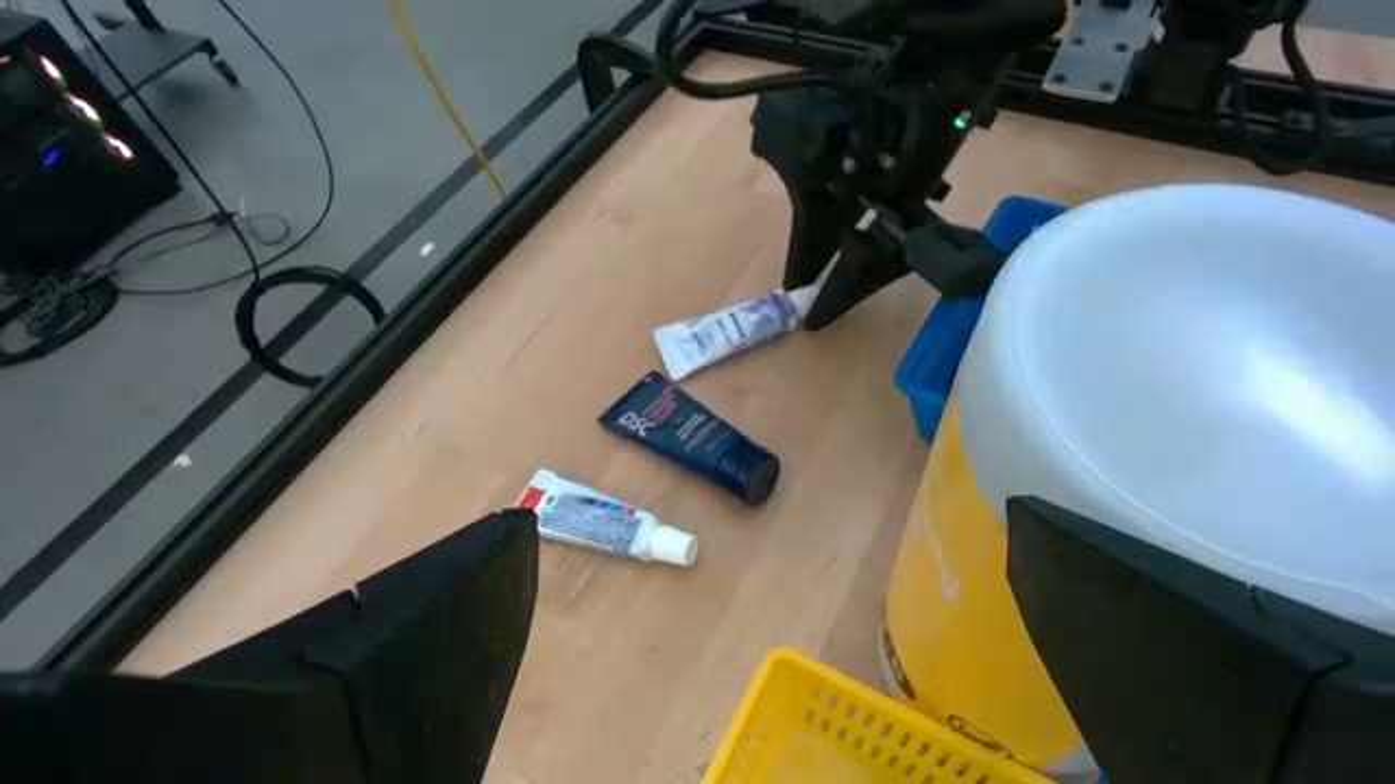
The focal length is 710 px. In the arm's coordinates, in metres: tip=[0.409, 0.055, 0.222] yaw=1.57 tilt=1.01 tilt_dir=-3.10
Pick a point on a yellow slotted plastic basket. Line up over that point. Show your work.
Yellow slotted plastic basket: pixel (820, 730)
Where the gripper would land: below the image
Offset right in the image ≈ 0.024 m
Offset up in the image ≈ 0.018 m
Image right, in the arm's axes = (cos(yaw), sin(yaw)) = (cos(1.57), sin(1.57)) = (0.001, 1.000)
Image up, in the arm's axes = (-sin(yaw), cos(yaw)) = (-1.000, 0.001)
Move = offset right × image right + offset up × image up = 0.024 × (0.001, 1.000) + 0.018 × (-1.000, 0.001) = (-0.018, 0.024) m
New position = tip + move = (0.409, 0.055) + (-0.018, 0.024) = (0.391, 0.079) m
Distance to move = √((-0.018)² + 0.024²) = 0.030 m
Lined up before moving (within 0.02 m)? 0.030 ≥ 0.02, so no
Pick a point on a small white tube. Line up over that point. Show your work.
Small white tube: pixel (694, 340)
Where the gripper would land: below the image
Offset right in the image ≈ -0.030 m
Offset up in the image ≈ 0.232 m
Image right, in the arm's axes = (cos(yaw), sin(yaw)) = (cos(1.57), sin(1.57)) = (0.001, 1.000)
Image up, in the arm's axes = (-sin(yaw), cos(yaw)) = (-1.000, 0.001)
Move = offset right × image right + offset up × image up = -0.030 × (0.001, 1.000) + 0.232 × (-1.000, 0.001) = (-0.232, -0.030) m
New position = tip + move = (0.409, 0.055) + (-0.232, -0.030) = (0.177, 0.025) m
Distance to move = √((-0.232)² + (-0.030)²) = 0.234 m
Lined up before moving (within 0.02 m)? 0.234 ≥ 0.02, so no
